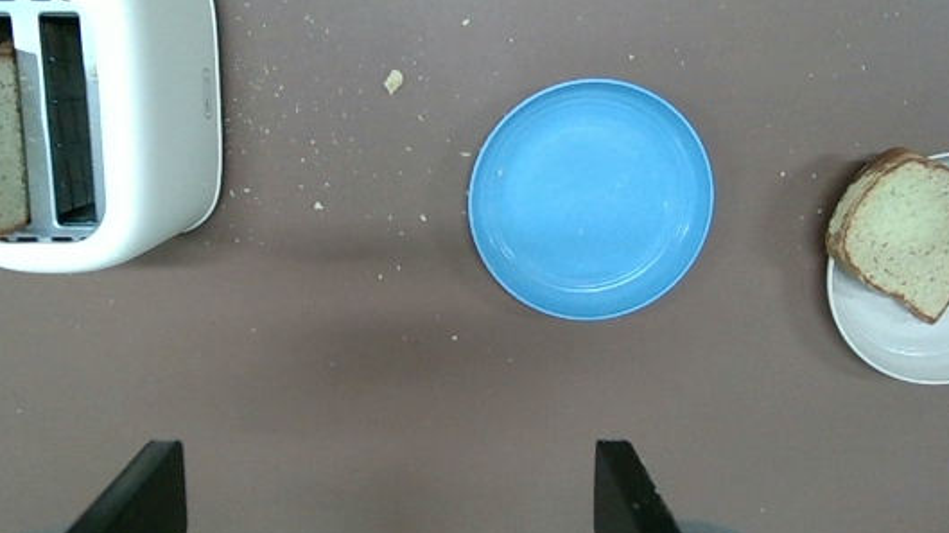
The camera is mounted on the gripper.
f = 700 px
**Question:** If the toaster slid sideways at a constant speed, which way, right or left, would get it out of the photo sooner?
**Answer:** Left

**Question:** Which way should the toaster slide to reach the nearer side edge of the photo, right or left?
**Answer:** Left

